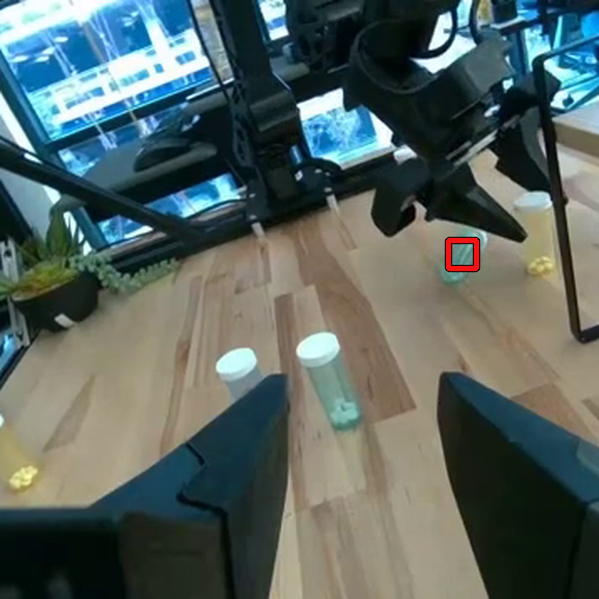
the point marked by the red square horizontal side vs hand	right
